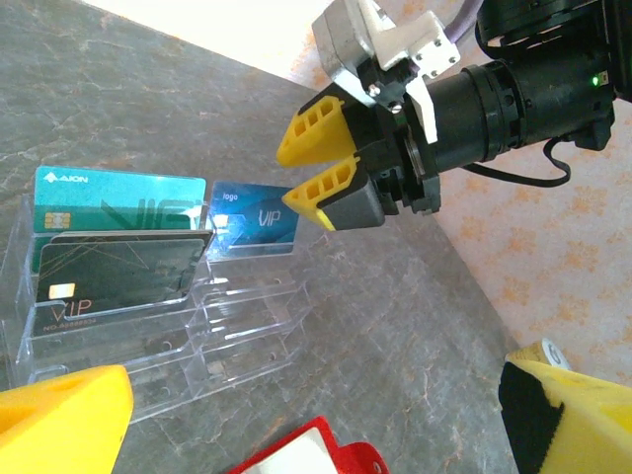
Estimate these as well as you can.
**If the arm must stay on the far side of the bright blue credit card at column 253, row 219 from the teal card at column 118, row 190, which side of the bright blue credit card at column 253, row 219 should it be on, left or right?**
right

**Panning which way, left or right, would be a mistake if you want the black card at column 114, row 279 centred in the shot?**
right

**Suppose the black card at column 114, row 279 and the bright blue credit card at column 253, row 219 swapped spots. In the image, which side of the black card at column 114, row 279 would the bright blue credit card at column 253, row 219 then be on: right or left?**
left

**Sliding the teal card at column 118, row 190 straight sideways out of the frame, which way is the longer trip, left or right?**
right

